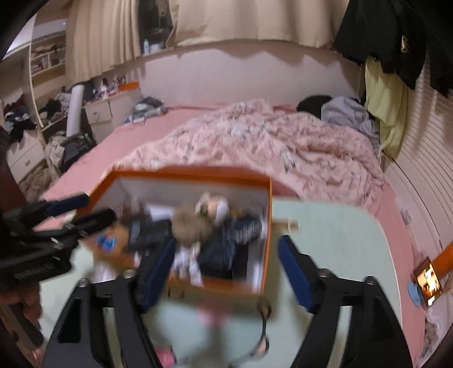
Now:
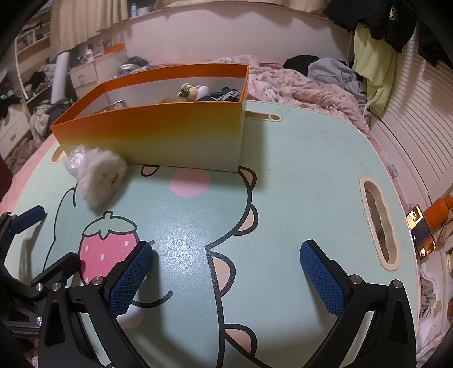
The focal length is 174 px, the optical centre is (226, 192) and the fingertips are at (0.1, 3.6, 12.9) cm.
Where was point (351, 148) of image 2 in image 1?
[364, 252]
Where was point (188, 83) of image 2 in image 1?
[206, 195]
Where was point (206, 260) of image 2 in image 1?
out of view
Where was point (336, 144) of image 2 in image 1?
[350, 251]
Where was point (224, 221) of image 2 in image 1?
[241, 350]
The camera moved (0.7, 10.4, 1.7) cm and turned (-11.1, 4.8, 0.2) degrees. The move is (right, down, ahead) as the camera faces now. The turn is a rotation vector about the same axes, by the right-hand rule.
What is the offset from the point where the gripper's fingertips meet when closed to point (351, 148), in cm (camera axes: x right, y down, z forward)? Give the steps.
Match in image 1: (364, 252)
Lens distortion: too large to triangulate
Estimated depth ≈ 18.6 cm
Right of the camera ≈ 16.9 cm
Down from the camera ≈ -5.9 cm
From the fingertips = (right, down, depth) − fingertips = (16.9, -5.9, 18.6) − (0.1, 3.6, 12.9) = (16.8, -9.5, 5.7) cm
Would the fingertips close on that exact spot? no
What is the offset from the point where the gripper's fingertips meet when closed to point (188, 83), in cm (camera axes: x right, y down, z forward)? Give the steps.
Match in image 1: (206, 195)
Lens distortion: too large to triangulate
Estimated depth ≈ 19.9 cm
Right of the camera ≈ -5.1 cm
Down from the camera ≈ -14.7 cm
From the fingertips = (right, down, depth) − fingertips = (-5.1, -14.7, 19.9) − (0.1, 3.6, 12.9) = (-5.2, -18.3, 7.0) cm
Would the fingertips close on that exact spot? no
